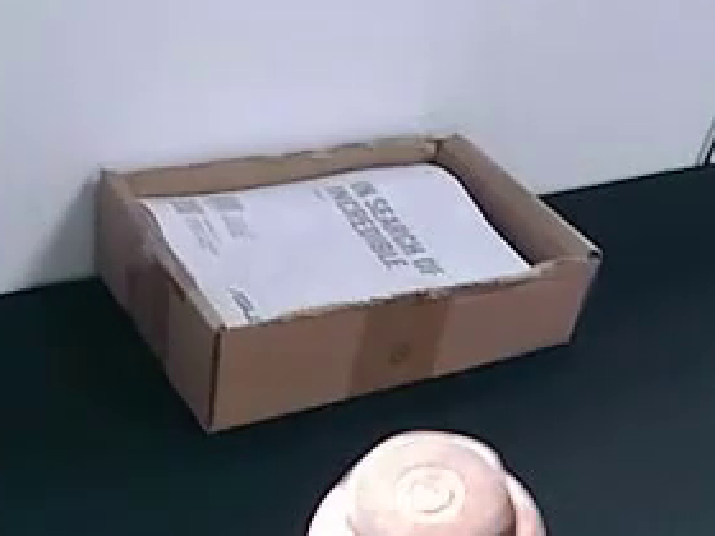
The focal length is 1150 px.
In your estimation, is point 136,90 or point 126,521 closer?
point 126,521

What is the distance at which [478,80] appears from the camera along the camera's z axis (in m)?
0.602

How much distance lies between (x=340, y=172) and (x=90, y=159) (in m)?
0.120

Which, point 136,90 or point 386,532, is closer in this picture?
point 386,532

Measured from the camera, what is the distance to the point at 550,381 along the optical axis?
52.2cm

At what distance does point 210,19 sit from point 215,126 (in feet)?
0.159

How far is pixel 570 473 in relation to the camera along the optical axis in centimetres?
47.1

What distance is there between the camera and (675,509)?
0.460 m

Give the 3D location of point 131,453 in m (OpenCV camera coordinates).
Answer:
(-0.084, 0.070, 0.445)

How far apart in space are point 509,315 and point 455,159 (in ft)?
0.387

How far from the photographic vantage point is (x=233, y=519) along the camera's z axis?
421mm

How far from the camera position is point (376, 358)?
48.0cm

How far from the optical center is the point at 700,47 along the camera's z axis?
67.8 cm

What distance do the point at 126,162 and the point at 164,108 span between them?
2.8 cm

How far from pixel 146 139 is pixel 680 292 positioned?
28.2 centimetres

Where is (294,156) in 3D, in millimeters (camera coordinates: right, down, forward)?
(-28, -51, 561)

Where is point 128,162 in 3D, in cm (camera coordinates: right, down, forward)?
(-9.6, -4.4, 52.4)

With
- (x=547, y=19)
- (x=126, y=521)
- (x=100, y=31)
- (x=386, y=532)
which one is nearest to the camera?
(x=386, y=532)

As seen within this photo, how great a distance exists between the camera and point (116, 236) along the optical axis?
507 mm

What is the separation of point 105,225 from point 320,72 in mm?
120

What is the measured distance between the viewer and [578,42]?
0.624m

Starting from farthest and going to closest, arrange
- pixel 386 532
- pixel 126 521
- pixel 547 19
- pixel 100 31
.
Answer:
pixel 547 19 > pixel 100 31 > pixel 126 521 > pixel 386 532
